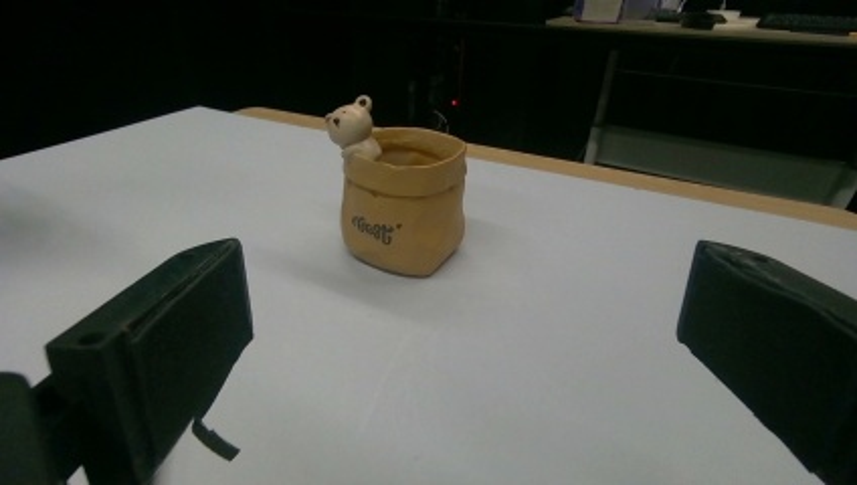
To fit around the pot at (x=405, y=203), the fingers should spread 7.4 centimeters.
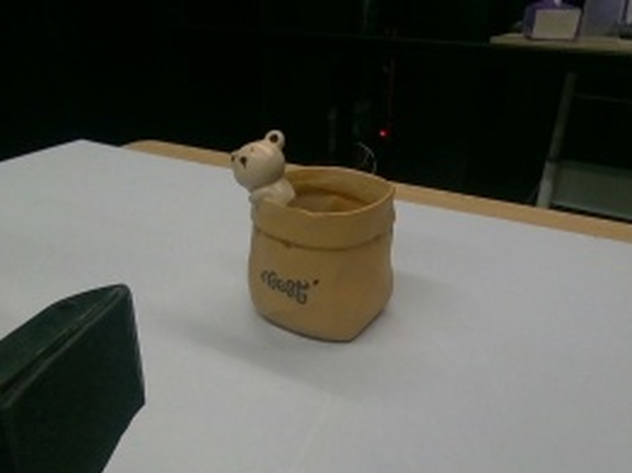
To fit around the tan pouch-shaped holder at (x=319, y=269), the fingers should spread 7.5 centimeters.
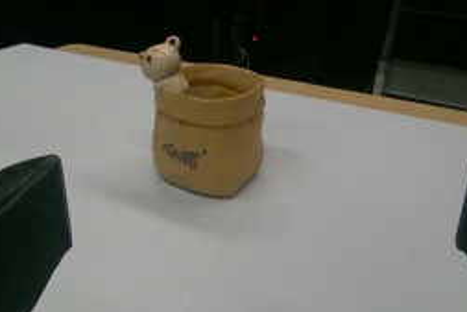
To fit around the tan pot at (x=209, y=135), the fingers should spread 7.4 centimeters.
